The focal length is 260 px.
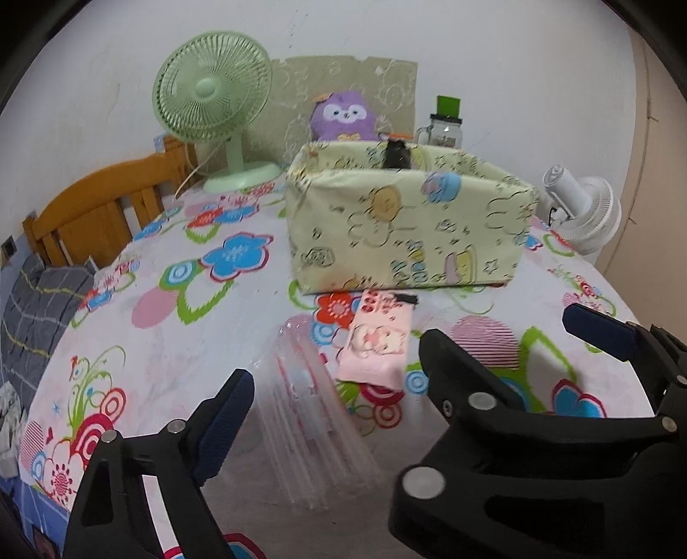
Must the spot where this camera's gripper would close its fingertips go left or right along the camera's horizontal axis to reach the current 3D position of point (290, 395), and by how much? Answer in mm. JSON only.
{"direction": "left", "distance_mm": 33}

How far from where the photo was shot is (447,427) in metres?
0.129

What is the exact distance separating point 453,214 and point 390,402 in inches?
5.14

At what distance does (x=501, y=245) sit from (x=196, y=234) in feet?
1.147

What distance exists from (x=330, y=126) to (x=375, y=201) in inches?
16.28

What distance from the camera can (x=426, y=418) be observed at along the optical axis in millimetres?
134

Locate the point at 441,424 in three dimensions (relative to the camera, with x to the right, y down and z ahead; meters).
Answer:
(0.054, 0.070, 0.131)

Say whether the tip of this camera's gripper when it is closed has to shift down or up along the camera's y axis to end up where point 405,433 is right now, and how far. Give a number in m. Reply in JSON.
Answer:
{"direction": "down", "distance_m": 0.037}

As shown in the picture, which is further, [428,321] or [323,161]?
[323,161]

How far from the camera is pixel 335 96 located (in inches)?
18.10

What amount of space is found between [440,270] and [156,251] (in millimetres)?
336

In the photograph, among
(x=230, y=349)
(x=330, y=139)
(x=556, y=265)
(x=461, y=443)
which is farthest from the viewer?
(x=330, y=139)

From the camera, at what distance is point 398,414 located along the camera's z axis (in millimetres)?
137

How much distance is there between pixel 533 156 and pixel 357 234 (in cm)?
82.0

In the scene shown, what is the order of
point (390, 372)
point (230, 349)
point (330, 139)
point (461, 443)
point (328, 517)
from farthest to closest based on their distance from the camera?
point (330, 139)
point (230, 349)
point (390, 372)
point (328, 517)
point (461, 443)

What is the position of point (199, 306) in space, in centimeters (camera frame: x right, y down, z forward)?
(-12.7, 0.5, 20.4)

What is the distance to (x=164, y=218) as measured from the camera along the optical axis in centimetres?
36.8

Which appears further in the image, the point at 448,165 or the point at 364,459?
the point at 448,165

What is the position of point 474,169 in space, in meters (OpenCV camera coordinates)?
(0.141, -0.144, 0.240)

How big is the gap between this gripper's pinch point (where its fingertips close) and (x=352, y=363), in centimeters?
2.3

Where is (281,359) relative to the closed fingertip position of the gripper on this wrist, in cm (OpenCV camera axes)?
(-4.2, 0.4, 3.5)

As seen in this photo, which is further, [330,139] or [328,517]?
[330,139]

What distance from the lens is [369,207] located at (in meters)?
0.158

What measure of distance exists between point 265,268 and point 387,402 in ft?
0.543

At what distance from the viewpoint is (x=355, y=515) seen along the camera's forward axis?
9.5cm

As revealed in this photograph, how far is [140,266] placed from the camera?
25.4cm

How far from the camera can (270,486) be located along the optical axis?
10.5cm
